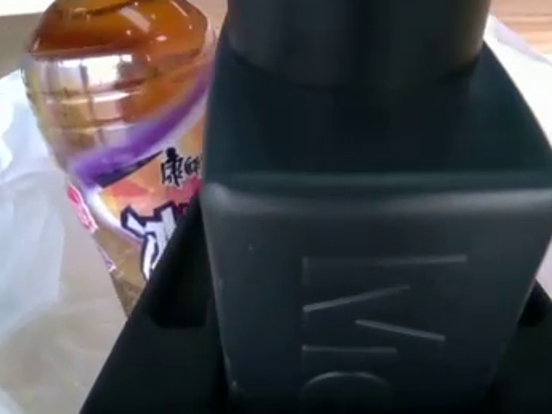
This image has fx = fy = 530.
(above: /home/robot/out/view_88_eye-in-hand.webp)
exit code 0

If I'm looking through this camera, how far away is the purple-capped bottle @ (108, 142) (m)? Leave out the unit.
0.154
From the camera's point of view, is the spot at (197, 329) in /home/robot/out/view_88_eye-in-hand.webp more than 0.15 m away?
no
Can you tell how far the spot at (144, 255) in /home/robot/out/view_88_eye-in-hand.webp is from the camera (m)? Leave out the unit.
0.179
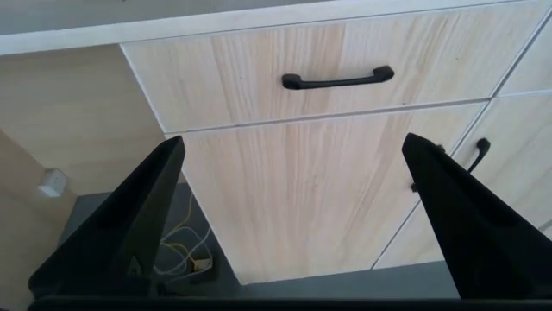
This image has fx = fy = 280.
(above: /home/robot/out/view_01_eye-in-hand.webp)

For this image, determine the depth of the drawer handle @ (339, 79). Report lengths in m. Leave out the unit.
0.370
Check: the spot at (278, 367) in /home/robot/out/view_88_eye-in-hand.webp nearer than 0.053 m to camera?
no
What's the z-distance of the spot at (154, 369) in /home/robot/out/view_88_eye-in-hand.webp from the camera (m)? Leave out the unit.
0.074
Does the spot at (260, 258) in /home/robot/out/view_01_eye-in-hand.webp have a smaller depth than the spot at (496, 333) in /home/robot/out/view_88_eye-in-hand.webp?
no
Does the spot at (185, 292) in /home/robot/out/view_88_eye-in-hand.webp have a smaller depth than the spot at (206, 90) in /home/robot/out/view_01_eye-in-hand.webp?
yes
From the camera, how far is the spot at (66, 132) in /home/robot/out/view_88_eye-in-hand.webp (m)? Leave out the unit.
0.158
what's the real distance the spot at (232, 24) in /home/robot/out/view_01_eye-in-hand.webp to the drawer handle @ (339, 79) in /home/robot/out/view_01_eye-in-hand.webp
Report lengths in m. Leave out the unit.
0.158
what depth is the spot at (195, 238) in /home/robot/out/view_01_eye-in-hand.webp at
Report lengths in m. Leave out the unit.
1.122
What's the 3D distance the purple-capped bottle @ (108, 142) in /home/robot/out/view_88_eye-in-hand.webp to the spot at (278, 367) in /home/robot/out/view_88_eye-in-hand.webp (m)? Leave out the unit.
0.108
